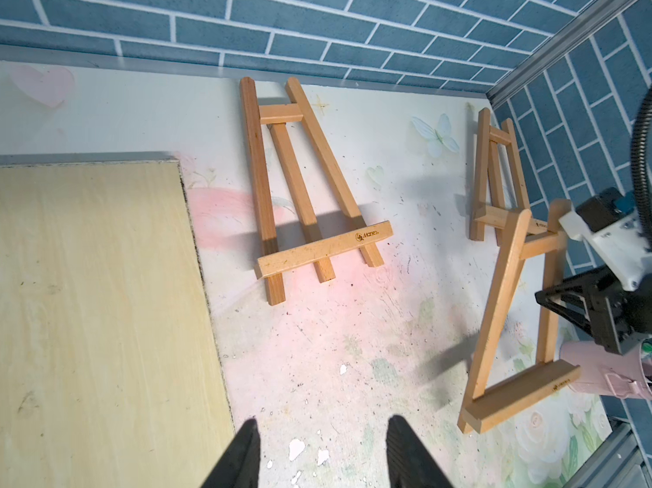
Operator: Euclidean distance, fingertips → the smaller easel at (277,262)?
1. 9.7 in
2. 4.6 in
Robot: 1
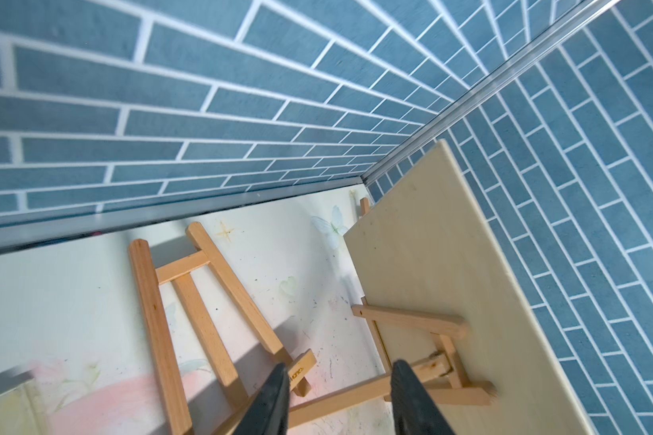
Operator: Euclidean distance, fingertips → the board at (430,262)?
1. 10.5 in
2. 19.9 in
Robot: 1
